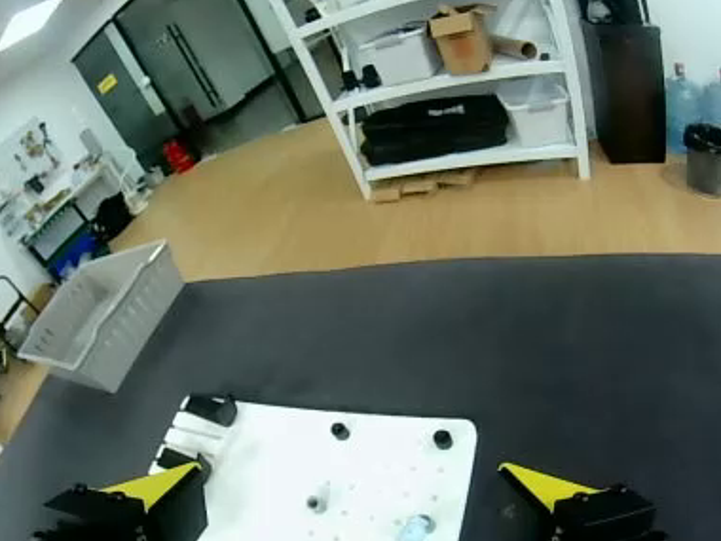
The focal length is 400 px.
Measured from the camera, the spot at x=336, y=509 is 243 millimetres away.
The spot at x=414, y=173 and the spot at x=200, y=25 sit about 2908 millimetres from each other.
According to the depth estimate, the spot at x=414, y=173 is 2120 millimetres from the camera.
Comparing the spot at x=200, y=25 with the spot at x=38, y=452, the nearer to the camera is the spot at x=38, y=452.
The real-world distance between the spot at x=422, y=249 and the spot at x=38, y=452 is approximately 1511 millimetres.
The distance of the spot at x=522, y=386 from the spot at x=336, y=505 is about 161 millimetres.
